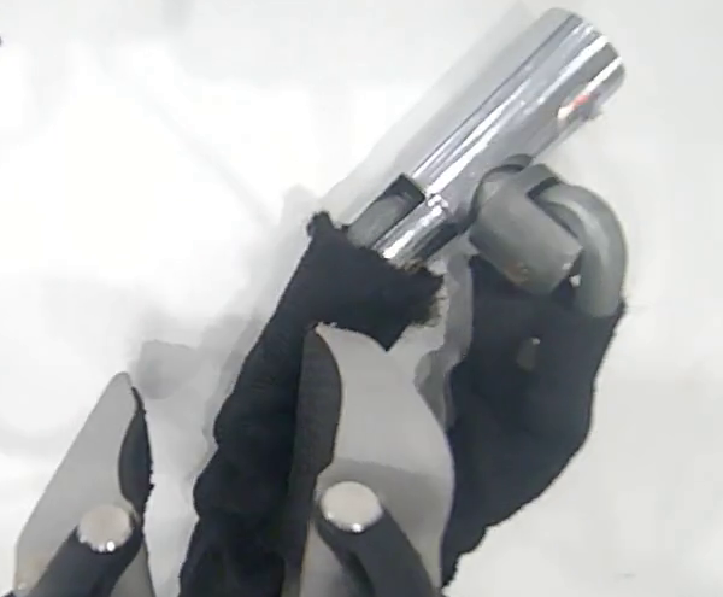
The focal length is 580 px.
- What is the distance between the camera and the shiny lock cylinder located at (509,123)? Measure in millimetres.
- Approximately 110 mm
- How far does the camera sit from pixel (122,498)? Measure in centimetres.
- Approximately 8.1 cm
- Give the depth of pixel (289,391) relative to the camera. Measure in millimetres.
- Approximately 111 mm
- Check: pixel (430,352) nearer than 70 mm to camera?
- No
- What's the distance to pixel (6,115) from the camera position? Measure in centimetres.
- Approximately 9.8 cm
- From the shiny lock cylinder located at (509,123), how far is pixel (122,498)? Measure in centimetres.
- Approximately 8.9 cm
